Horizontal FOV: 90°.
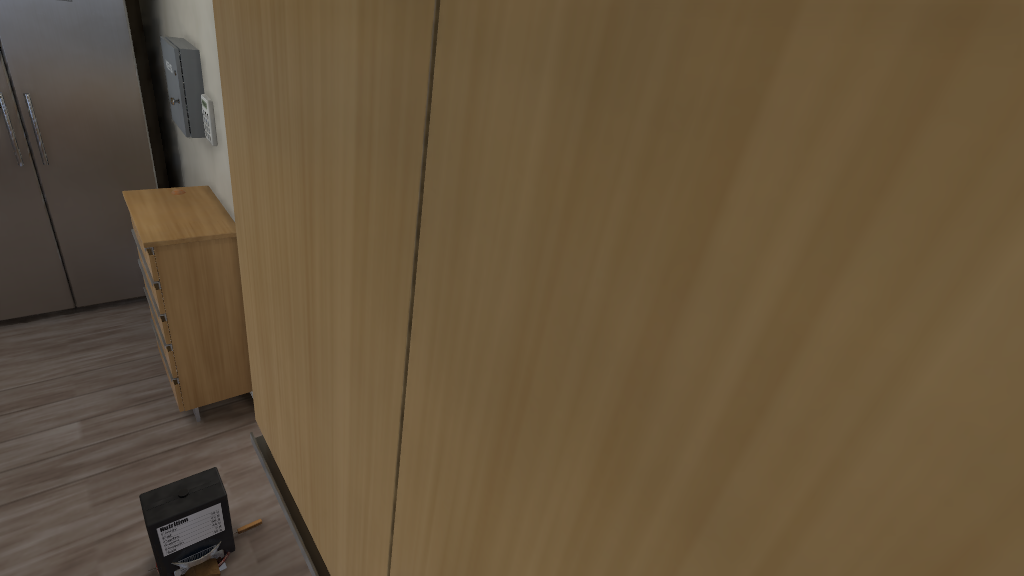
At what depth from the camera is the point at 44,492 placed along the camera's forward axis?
6.702ft

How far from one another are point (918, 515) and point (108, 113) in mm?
3470

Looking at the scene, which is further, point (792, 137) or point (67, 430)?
point (67, 430)

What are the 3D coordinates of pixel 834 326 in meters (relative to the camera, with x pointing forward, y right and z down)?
(0.107, 0.067, 0.008)

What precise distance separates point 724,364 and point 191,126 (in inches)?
103.72

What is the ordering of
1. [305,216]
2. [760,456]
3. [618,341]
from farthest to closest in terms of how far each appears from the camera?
[305,216] → [618,341] → [760,456]

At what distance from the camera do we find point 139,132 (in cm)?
276.2

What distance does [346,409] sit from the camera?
1.195 feet

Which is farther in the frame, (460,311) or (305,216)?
(305,216)

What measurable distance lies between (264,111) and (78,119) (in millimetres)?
3067

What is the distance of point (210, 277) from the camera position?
7.132 ft

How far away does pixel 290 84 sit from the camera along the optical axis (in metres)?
0.323

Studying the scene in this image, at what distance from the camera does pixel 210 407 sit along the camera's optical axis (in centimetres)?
255.7

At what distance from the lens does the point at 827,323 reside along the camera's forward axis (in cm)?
10.8

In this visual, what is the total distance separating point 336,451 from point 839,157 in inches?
15.61

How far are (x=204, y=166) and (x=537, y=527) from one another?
2.829m

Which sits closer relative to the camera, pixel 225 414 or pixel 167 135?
pixel 225 414

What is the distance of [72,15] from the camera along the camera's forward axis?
2.391 m

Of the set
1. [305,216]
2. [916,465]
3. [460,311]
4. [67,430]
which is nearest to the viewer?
[916,465]

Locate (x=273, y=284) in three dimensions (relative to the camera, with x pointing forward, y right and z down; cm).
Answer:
(45.2, -21.1, -0.3)

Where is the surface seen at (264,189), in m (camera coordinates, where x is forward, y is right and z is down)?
(0.415, -0.201, -0.080)

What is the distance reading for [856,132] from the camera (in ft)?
0.319

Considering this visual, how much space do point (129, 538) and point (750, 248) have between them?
2558 mm
